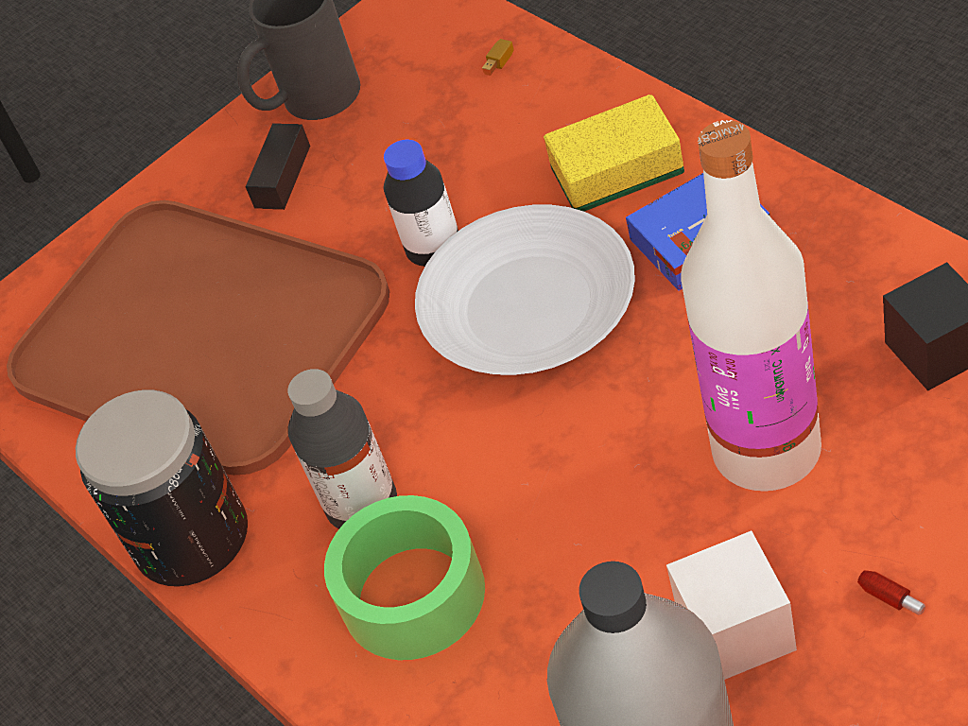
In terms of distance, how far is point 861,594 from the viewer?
117.7 centimetres

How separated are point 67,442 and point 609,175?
468 millimetres

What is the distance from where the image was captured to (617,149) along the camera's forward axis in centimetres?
142.1

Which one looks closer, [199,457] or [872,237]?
[199,457]

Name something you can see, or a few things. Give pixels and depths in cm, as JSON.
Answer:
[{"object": "cube", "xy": [929, 325], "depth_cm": 123.5}, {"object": "bottle", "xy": [417, 201], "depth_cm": 138.1}]

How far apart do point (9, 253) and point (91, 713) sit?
0.830m

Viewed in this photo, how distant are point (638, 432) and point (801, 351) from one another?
0.182 meters

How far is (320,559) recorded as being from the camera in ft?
4.202

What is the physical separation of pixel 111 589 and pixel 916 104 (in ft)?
4.202

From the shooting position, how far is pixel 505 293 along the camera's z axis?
139.7cm

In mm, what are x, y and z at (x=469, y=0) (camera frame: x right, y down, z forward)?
(-13, -326, 1632)

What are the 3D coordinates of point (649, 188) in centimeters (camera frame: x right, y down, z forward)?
(13.2, -13.9, 144.1)

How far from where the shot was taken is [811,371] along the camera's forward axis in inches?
46.42

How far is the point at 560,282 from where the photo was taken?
139.3 cm

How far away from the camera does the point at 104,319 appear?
1.468 m

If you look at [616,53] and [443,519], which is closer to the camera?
[443,519]

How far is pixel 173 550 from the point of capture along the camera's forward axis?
49.16 inches

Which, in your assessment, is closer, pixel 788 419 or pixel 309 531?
pixel 788 419
